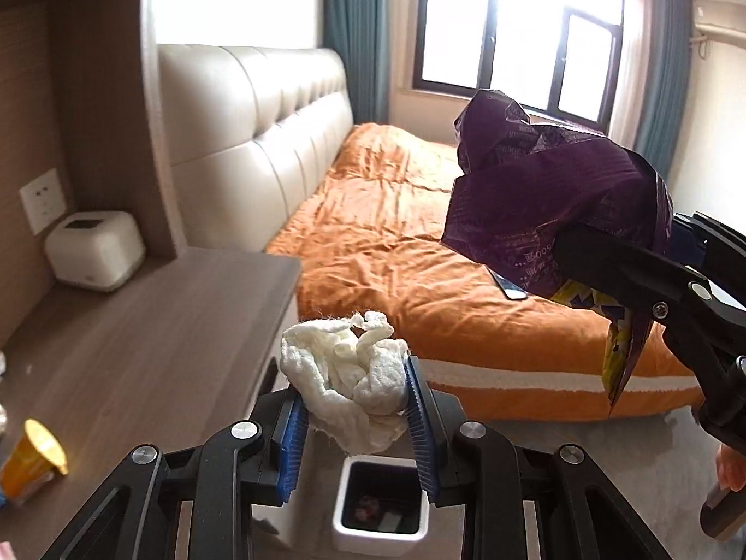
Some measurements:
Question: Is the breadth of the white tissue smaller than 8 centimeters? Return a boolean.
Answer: true

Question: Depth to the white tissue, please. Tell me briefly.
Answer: Depth: 10.2 centimeters.

